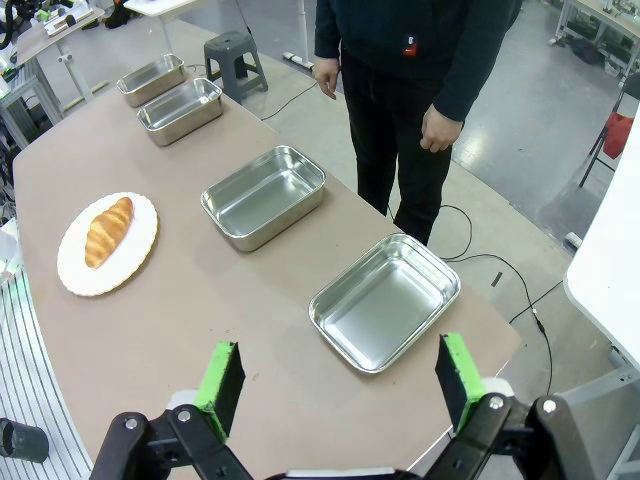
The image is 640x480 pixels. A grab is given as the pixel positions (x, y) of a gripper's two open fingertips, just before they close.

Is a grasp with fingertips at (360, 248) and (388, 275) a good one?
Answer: Yes

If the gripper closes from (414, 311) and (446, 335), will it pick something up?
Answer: Yes

